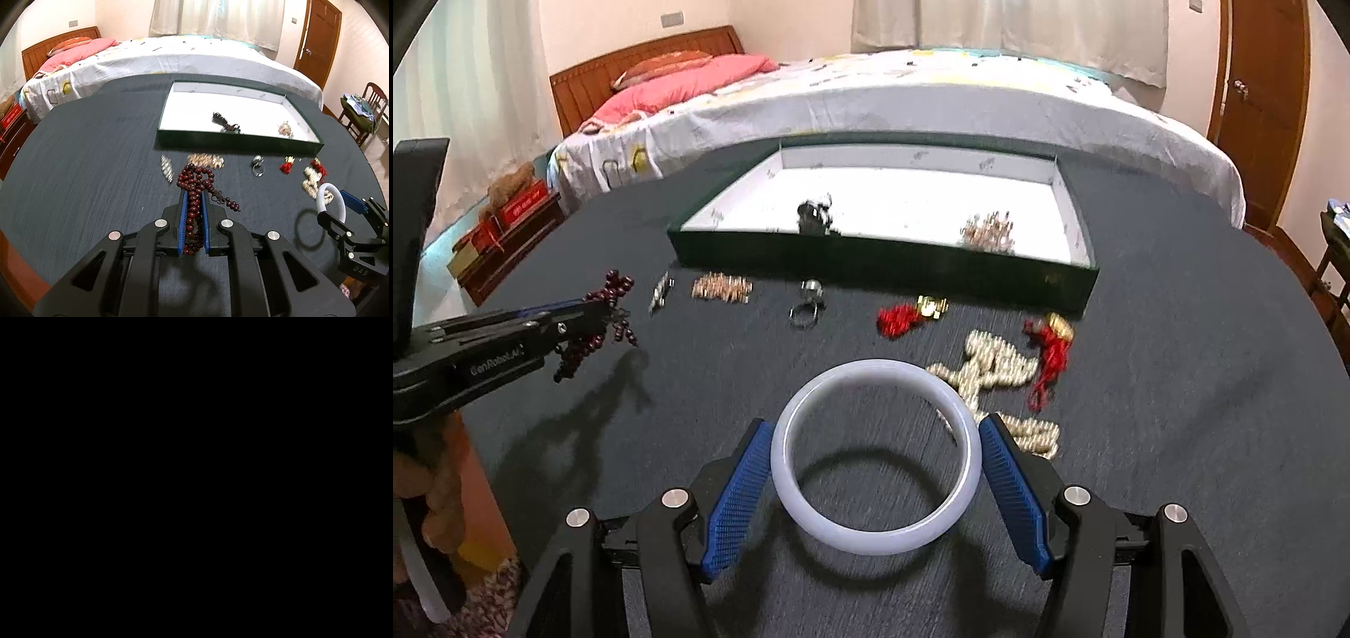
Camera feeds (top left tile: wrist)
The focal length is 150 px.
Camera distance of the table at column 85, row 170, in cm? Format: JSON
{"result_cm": 18.7}
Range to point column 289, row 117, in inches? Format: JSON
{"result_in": 13.0}
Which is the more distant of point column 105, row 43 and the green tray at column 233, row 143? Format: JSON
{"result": "point column 105, row 43"}
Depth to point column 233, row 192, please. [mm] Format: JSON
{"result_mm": 186}
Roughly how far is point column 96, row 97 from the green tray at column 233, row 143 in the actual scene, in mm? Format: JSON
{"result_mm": 406}
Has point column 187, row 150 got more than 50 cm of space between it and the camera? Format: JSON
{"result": false}
